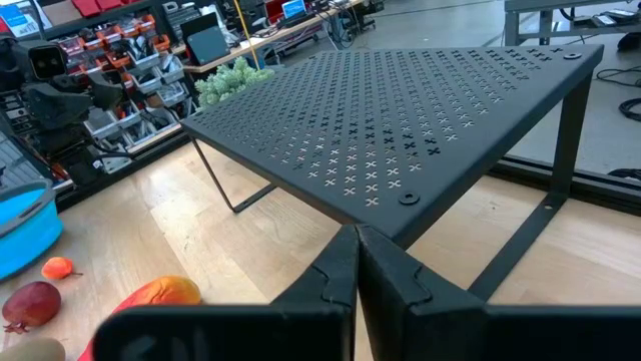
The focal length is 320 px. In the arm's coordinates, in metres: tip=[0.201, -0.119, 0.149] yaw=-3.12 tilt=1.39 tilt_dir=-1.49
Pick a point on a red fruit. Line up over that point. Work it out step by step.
Red fruit: pixel (32, 306)
Going straight down, the gripper lands: below the image
Gap right in the image ~ -0.376 m
Gap up in the image ~ 0.141 m
Image right, in the arm's axes = (cos(yaw), sin(yaw)) = (cos(-3.12), sin(-3.12)) = (-1.000, -0.022)
Image up, in the arm's axes = (-sin(yaw), cos(yaw)) = (0.022, -1.000)
Move = gap right * image right + gap up * image up = -0.376 * (-1.000, -0.022) + 0.141 * (0.022, -1.000) = (0.379, -0.133) m
Target = tip + move = (0.201, -0.119) + (0.379, -0.133) = (0.580, -0.252) m
Length of the move = sqrt(0.379**2 + (-0.133)**2) = 0.402 m
Lined up before moving (within 0.02 m)? 0.402 >= 0.02, so no
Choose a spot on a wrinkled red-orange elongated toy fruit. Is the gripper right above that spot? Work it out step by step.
Wrinkled red-orange elongated toy fruit: pixel (172, 290)
Going straight down, the gripper lands: below the image
Gap right in the image ~ -0.181 m
Gap up in the image ~ 0.108 m
Image right, in the arm's axes = (cos(yaw), sin(yaw)) = (cos(-3.12), sin(-3.12)) = (-1.000, -0.022)
Image up, in the arm's axes = (-sin(yaw), cos(yaw)) = (0.022, -1.000)
Move = gap right * image right + gap up * image up = -0.181 * (-1.000, -0.022) + 0.108 * (0.022, -1.000) = (0.183, -0.104) m
Target = tip + move = (0.201, -0.119) + (0.183, -0.104) = (0.384, -0.223) m
Length of the move = sqrt(0.183**2 + (-0.104)**2) = 0.210 m
Lined up (within 0.02 m)? 0.210 >= 0.02, so no
